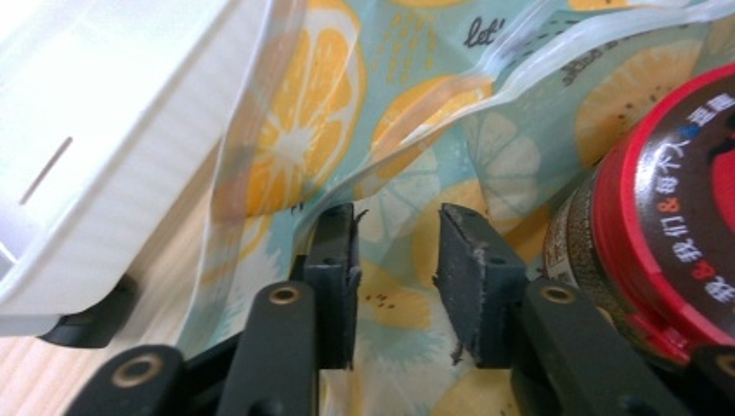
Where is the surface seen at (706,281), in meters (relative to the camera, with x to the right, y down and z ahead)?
(0.064, 0.014, 0.071)

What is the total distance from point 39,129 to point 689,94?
253 mm

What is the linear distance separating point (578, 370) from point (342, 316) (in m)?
0.04

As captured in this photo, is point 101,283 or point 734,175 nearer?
point 734,175

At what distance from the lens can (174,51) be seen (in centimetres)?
18.5

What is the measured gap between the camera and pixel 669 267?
0.07m

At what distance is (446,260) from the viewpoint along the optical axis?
94mm

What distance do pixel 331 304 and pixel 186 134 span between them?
0.307ft

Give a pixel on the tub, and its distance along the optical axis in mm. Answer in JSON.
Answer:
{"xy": [668, 215], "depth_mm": 76}

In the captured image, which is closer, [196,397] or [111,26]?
[196,397]

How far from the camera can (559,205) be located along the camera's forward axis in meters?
0.14

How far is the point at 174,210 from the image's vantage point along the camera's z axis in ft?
0.62

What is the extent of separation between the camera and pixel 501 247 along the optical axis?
0.256 feet

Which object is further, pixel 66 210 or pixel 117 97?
pixel 117 97

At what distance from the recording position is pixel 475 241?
8.0cm

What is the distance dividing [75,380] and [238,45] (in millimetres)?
168

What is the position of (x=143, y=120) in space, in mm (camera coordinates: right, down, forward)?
(-70, -27, 117)

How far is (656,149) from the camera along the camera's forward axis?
0.08m
